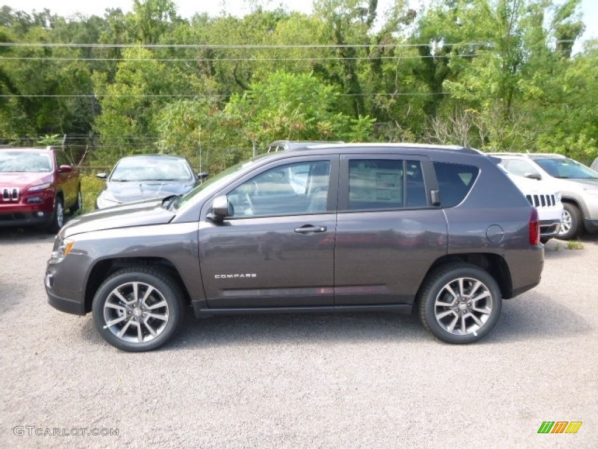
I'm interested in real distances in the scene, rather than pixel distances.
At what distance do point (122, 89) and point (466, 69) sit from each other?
78.7 ft

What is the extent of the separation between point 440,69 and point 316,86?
16.1 m

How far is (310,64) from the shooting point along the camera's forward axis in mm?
37938

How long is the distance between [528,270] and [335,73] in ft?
117

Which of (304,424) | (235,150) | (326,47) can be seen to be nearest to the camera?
(304,424)

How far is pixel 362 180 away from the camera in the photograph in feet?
15.0

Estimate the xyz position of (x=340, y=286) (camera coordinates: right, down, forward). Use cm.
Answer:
(38, 56, 448)

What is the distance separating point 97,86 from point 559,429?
1622 inches

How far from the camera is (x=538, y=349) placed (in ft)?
14.9

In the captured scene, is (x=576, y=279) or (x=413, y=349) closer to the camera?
(x=413, y=349)

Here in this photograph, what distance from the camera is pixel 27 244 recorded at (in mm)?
9086

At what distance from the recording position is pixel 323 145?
16.6 feet

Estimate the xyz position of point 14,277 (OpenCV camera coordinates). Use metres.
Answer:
(-3.90, 0.73, 6.79)

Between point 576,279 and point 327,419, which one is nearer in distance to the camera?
point 327,419

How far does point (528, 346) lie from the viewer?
461 cm

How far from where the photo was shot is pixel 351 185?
14.9 ft

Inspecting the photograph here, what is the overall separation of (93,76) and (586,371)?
42349 millimetres

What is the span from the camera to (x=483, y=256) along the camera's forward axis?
15.7ft

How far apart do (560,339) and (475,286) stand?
3.49ft

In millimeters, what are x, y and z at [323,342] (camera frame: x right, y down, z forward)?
(232, 1101, 4645)

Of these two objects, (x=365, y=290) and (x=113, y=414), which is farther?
(x=365, y=290)

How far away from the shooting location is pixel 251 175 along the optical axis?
14.7 feet

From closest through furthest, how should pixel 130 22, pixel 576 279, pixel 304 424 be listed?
pixel 304 424 → pixel 576 279 → pixel 130 22
